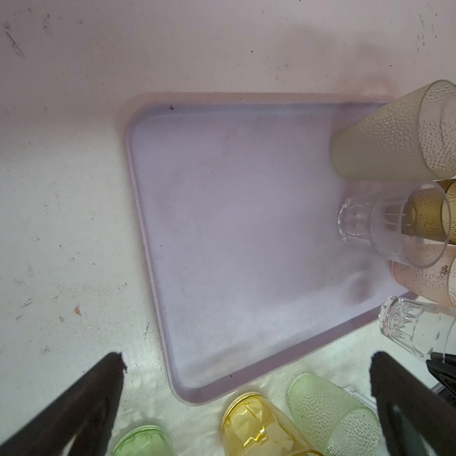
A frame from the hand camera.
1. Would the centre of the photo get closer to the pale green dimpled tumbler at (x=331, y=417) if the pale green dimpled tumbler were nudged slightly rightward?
no
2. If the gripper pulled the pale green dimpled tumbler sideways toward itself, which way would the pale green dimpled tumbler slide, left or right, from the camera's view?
left
